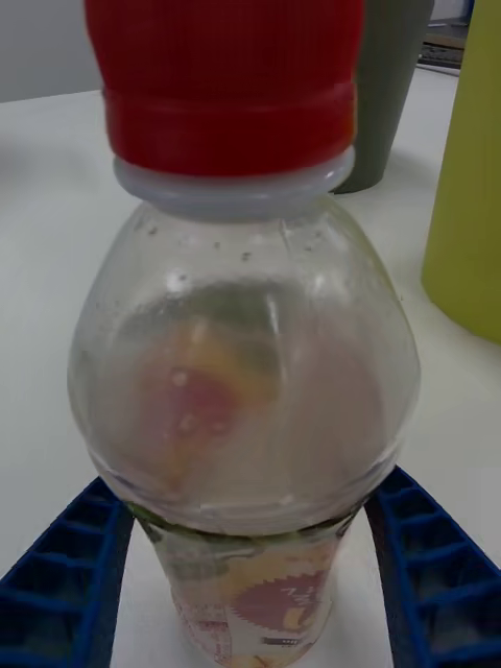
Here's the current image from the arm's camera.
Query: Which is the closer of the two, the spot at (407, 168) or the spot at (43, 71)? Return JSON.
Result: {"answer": "spot at (407, 168)"}
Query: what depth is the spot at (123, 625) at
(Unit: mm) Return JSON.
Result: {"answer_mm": 169}
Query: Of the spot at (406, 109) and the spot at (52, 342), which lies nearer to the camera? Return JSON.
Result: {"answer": "spot at (52, 342)"}
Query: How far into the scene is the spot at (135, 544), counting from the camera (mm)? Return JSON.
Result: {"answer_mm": 194}
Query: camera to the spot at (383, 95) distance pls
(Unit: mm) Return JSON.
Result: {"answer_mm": 404}
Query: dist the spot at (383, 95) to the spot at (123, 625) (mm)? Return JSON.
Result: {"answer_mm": 470}
